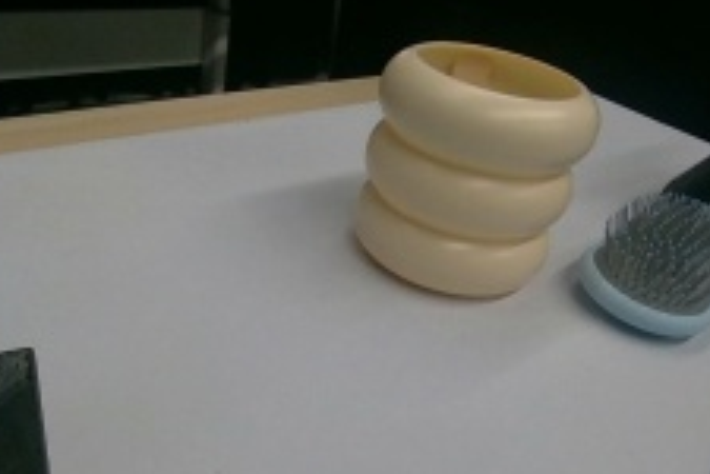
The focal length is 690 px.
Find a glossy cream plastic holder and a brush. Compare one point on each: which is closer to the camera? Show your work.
Glossy cream plastic holder: pixel (484, 134), depth ≈ 28.5 cm
Brush: pixel (664, 267), depth ≈ 33.2 cm
Depths: 28.5 < 33.2
Answer: glossy cream plastic holder
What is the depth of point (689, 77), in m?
1.26
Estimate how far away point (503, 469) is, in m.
0.26
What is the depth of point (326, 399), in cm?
26.8
